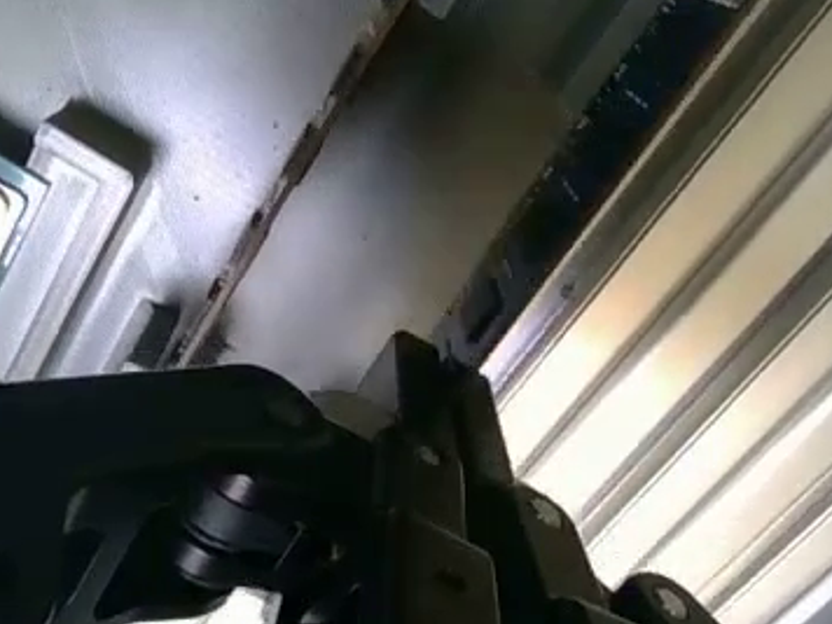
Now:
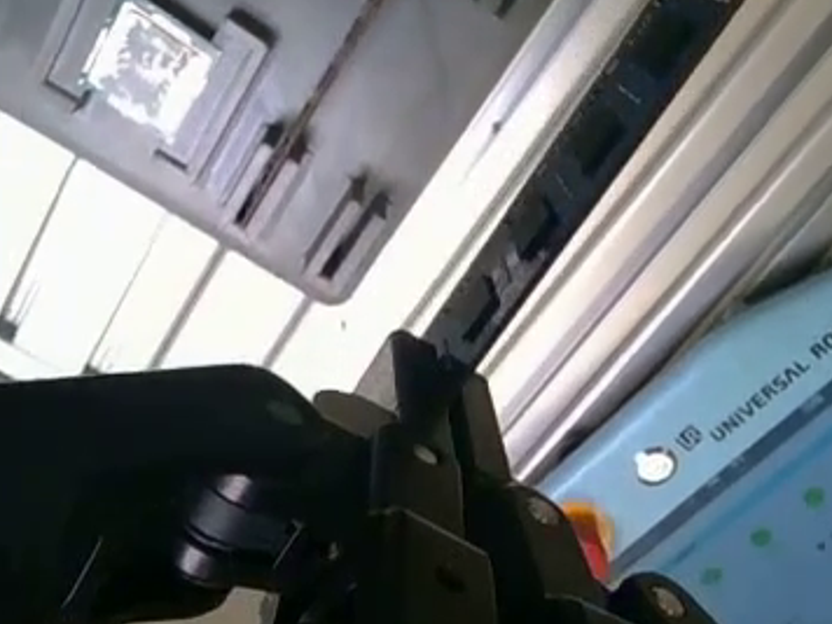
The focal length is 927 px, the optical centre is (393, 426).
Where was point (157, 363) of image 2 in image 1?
out of view
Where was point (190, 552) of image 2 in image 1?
on the gripper
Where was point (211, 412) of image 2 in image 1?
on the gripper
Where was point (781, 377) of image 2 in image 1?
out of view
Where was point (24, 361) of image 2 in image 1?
out of view
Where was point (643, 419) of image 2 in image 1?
out of view
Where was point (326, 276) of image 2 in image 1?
hidden
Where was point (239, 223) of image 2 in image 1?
hidden
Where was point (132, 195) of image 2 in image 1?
out of view
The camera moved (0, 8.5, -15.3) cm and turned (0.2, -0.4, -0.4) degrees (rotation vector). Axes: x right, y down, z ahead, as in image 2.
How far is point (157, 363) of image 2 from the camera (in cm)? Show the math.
Match in image 1: out of view, so can't triangulate
Depth: about 38.9 cm
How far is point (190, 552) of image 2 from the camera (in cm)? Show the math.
Match in image 1: it moves with the camera, so can't triangulate
Depth: about 10.4 cm
